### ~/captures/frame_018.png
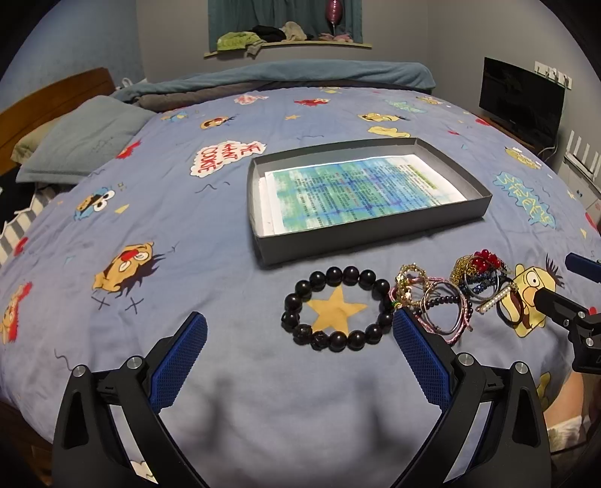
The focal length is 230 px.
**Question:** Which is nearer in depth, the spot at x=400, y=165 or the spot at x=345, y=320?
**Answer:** The spot at x=345, y=320.

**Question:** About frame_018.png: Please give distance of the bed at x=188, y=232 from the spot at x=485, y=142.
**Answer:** Approximately 76.8cm.

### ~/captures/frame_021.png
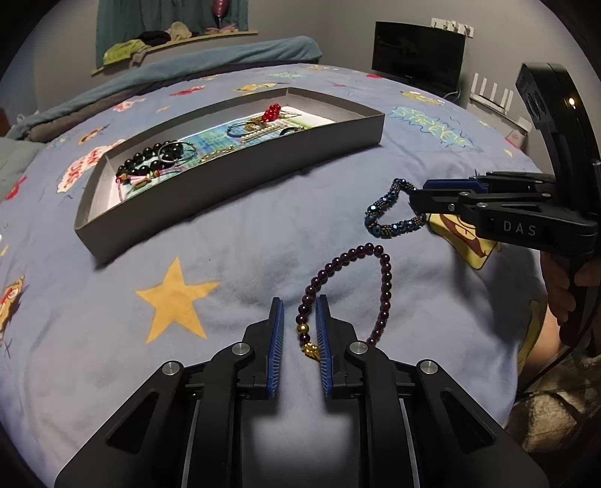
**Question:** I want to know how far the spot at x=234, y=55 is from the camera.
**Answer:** Approximately 82.4cm.

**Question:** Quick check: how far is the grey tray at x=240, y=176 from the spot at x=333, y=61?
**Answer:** Approximately 240.4cm.

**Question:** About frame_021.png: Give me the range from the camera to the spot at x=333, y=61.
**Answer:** Approximately 171.8cm.

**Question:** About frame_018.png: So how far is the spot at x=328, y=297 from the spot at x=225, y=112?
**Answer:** Approximately 76.6cm.

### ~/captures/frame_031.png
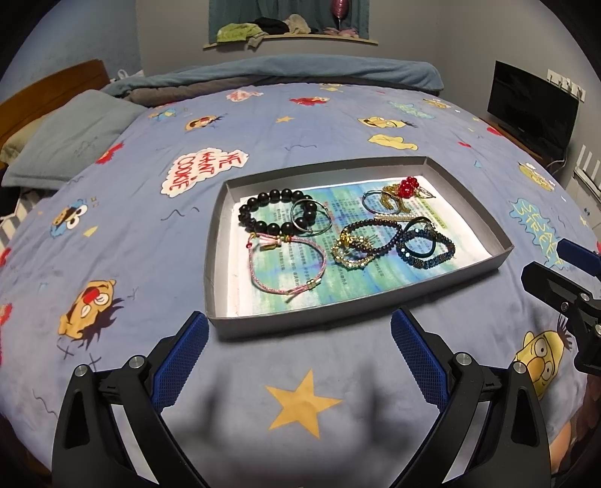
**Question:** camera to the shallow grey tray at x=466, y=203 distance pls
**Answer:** Approximately 23.4cm.

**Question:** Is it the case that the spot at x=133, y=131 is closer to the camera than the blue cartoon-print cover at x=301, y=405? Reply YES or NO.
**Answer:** NO.

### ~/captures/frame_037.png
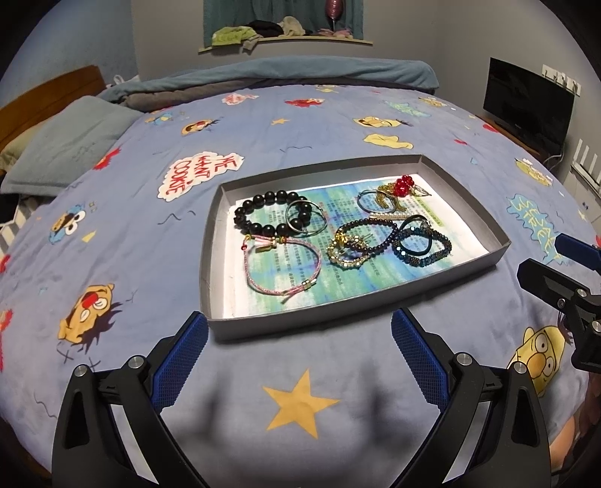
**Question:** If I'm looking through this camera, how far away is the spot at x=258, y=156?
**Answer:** Approximately 37.8cm.

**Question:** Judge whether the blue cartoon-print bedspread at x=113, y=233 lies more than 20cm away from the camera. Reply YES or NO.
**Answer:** YES.

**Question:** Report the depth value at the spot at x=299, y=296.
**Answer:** Approximately 19.2cm.

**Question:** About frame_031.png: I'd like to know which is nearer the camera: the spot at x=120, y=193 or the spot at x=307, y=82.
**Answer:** The spot at x=120, y=193.

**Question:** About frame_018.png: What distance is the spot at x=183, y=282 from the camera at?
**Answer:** Approximately 21.0cm.

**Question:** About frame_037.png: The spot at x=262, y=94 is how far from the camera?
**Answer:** Approximately 77.1cm.

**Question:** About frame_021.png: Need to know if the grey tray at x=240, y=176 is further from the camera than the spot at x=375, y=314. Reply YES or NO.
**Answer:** YES.

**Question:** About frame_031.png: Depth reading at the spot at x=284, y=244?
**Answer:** Approximately 23.5cm.

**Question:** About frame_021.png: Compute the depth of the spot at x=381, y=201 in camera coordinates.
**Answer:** Approximately 15.8cm.

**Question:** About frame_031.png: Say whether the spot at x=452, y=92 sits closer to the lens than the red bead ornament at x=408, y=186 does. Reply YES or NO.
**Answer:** NO.

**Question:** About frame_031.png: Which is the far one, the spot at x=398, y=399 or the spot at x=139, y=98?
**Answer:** The spot at x=139, y=98.

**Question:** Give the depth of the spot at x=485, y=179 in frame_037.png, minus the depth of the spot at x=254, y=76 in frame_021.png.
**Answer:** -33.9cm.

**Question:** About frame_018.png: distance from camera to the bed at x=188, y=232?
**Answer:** Approximately 26.9cm.

